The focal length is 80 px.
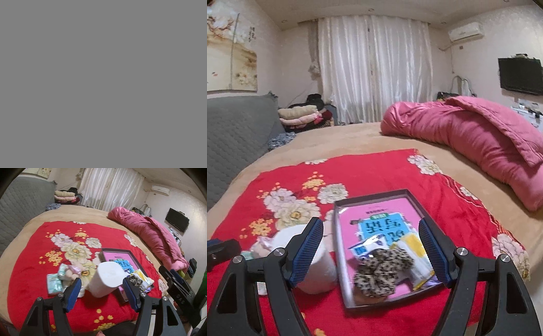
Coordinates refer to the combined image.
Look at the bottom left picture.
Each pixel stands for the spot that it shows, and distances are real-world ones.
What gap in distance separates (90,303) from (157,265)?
64.1 centimetres

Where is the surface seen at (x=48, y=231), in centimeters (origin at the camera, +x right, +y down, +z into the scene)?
(-39.4, -19.3, 45.4)

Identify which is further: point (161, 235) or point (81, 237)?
point (161, 235)

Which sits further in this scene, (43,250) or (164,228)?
(164,228)

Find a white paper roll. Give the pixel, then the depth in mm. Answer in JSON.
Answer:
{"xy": [107, 278], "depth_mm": 210}

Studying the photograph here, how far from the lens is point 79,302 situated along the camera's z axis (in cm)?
23.9

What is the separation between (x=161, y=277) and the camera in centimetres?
48.4

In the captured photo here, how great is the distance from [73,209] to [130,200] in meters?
2.676

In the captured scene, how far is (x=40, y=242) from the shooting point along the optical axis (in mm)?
360

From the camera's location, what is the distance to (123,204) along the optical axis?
261.2 cm

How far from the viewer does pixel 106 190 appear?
2.023 meters

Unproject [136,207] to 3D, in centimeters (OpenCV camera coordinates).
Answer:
(152.3, -228.1, 278.6)

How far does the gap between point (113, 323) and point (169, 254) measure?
0.744 meters

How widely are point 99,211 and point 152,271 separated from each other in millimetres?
1433

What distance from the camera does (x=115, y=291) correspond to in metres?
0.309

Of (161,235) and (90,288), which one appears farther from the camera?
(161,235)

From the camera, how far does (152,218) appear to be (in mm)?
2304

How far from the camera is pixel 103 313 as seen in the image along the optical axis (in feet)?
0.760
